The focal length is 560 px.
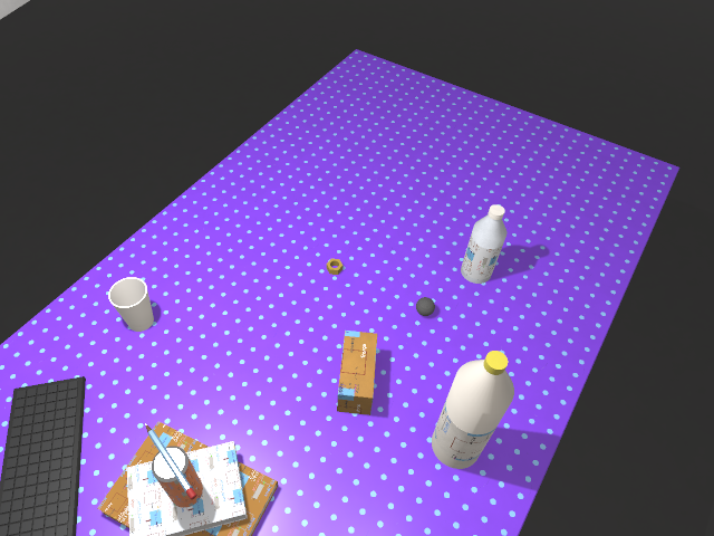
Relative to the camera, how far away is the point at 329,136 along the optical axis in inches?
61.76

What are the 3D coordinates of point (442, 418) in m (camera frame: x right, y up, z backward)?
(0.141, -0.248, -0.944)

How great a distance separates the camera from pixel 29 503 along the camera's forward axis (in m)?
0.92

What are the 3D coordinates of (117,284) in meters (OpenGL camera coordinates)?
(-0.476, -0.032, -1.101)

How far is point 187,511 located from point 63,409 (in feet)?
1.09

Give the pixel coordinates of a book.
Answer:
(196, 517)

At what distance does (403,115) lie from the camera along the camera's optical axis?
1.64 metres

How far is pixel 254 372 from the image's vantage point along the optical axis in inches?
43.59

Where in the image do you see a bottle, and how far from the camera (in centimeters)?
(484, 246), 117.5 centimeters

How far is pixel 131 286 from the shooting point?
112.3 centimetres

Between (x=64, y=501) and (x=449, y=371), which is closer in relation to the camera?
(x=64, y=501)

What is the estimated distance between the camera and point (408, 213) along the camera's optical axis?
1.40m

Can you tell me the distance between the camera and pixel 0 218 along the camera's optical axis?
2.46 metres

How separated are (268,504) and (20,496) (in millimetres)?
417

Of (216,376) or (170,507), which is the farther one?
(216,376)

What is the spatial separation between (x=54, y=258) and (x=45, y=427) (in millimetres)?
1553

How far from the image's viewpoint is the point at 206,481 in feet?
3.02

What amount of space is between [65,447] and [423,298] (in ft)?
2.42

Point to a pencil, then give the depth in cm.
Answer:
(171, 462), 79.6 cm

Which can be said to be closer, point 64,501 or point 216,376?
point 64,501
